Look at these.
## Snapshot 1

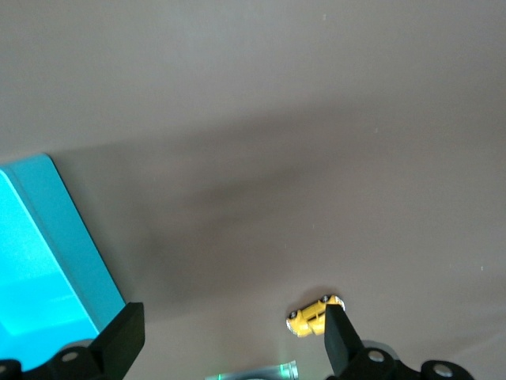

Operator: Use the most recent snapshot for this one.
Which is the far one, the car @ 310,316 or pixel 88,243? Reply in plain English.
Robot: That's the car @ 310,316.
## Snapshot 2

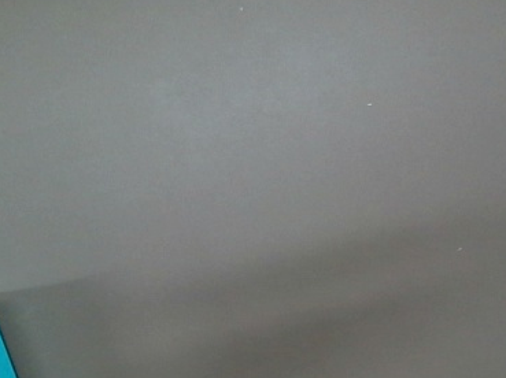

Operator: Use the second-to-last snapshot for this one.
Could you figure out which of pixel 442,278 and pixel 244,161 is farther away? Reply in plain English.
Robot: Pixel 442,278 sits farther back.
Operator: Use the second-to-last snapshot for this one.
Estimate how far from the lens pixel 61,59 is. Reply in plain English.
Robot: 0.398 m.
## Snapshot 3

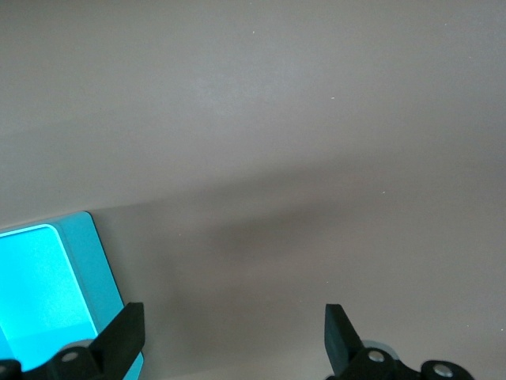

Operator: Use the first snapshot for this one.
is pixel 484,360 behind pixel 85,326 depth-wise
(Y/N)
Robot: Y
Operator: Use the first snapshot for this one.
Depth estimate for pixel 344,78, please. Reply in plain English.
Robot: The depth is 0.429 m.
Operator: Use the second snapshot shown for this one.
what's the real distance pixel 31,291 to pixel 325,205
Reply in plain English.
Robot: Close to 0.312 m.
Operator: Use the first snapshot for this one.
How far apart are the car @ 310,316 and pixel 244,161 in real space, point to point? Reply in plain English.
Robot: Straight line: 0.313 m.
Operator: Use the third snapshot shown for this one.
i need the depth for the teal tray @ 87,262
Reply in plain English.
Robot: Around 0.458 m.
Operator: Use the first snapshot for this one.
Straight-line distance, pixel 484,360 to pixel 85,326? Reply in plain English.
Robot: Roughly 0.832 m.
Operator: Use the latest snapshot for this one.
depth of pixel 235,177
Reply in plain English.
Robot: Its depth is about 0.494 m.
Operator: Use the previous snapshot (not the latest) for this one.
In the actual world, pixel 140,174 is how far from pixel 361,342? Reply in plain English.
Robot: Close to 0.284 m.
